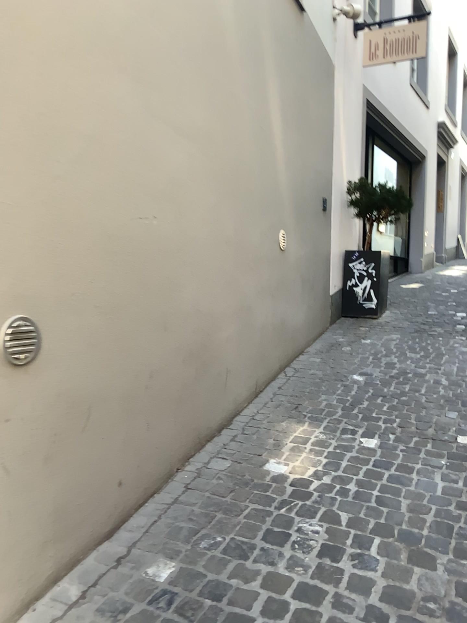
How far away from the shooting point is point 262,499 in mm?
2213

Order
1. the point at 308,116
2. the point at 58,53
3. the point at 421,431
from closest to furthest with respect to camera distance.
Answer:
the point at 58,53 → the point at 421,431 → the point at 308,116

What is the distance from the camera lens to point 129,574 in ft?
5.79

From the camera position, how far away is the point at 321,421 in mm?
3002

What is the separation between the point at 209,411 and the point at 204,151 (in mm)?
1382

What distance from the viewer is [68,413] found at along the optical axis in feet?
5.79

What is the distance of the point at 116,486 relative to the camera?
204cm

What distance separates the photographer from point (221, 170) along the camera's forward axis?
286cm

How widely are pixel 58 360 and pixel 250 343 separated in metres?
1.80

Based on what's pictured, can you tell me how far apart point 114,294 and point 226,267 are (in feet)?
3.57

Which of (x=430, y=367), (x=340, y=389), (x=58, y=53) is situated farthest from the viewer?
(x=430, y=367)

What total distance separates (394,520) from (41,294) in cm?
155

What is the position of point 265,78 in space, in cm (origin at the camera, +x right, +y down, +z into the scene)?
(21, -155, 347)

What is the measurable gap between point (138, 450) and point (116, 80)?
1.47m

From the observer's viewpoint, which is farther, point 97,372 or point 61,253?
point 97,372

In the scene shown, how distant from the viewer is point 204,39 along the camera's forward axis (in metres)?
2.60

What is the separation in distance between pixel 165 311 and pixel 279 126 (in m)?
2.02

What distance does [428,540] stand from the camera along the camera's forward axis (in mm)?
1898

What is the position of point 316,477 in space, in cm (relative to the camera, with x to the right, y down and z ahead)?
(37, 77, 238)

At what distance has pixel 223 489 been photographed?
2.31 metres

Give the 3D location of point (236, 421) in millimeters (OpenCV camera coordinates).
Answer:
(9, 660, 3076)

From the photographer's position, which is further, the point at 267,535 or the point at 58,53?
the point at 267,535

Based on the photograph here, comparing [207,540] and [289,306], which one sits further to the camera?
[289,306]
